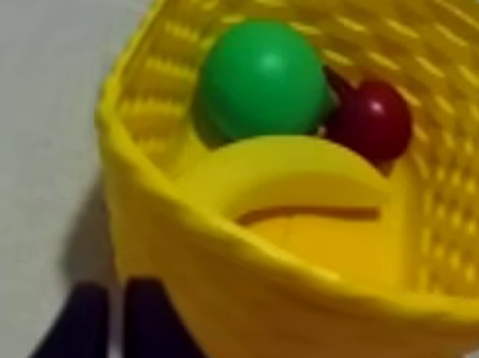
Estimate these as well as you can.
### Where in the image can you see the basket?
331,329

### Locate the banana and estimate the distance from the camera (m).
309,177, 0.354m

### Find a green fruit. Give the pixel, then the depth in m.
261,79, 0.357m

